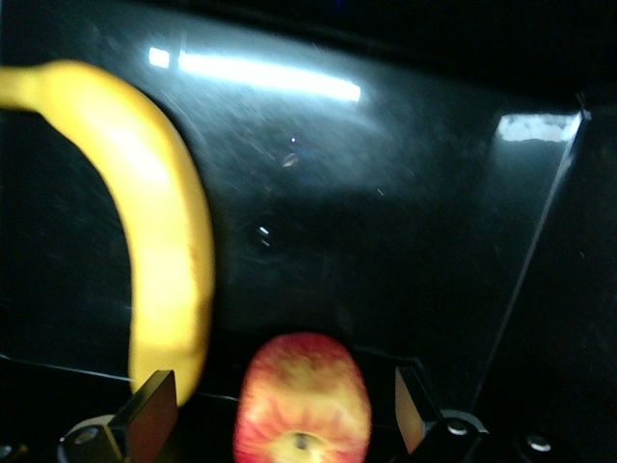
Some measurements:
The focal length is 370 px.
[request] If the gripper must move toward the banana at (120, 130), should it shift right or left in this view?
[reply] left
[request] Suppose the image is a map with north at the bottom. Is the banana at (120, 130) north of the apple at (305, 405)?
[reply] no
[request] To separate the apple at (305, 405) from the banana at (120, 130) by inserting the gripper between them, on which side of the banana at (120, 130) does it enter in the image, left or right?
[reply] right
